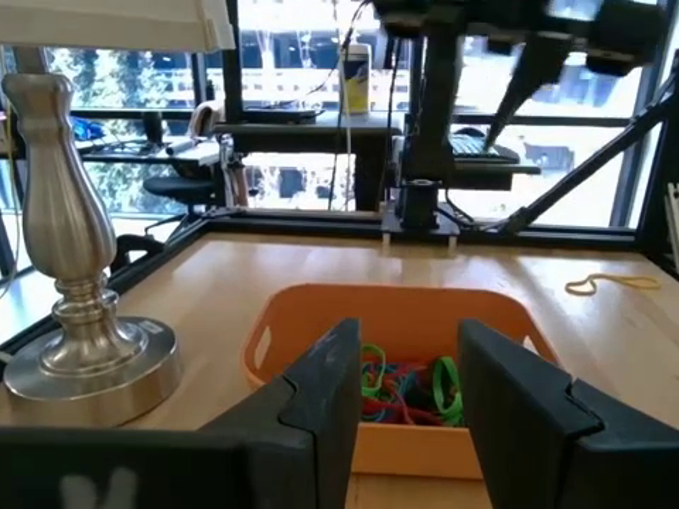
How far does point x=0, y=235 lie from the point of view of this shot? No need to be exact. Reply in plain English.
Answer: Along the camera's viewing axis, point x=0, y=235 is 265 centimeters out.
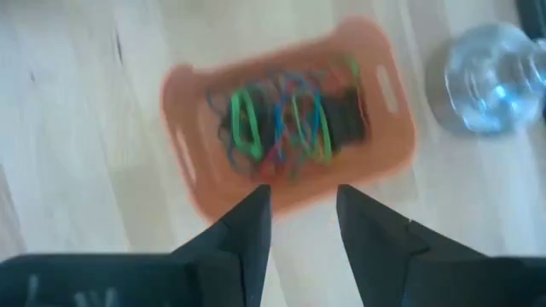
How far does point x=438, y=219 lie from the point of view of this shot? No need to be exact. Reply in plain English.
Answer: Along the camera's viewing axis, point x=438, y=219 is 34 centimeters out.
